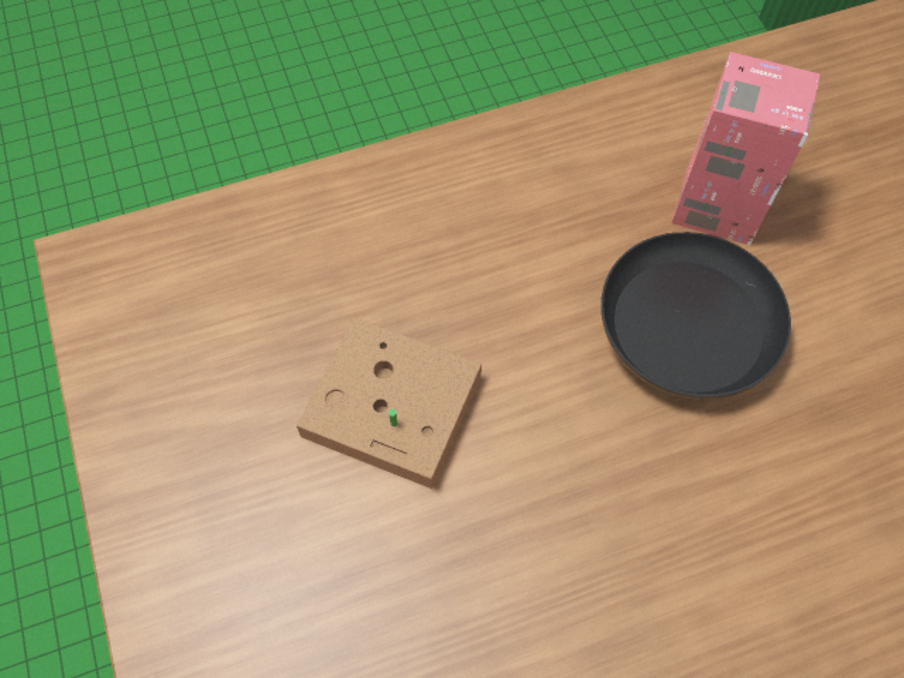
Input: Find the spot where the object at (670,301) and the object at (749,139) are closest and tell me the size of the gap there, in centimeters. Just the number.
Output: 2
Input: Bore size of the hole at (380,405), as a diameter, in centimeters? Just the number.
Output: 1
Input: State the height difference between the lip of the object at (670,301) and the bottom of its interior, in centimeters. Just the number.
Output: 2
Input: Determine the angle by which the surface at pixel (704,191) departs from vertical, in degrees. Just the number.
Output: 0
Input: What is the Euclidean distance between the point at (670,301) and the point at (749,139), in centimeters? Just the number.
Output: 13
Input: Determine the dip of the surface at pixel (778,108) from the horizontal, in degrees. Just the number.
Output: 0
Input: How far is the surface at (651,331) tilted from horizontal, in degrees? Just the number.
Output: 0
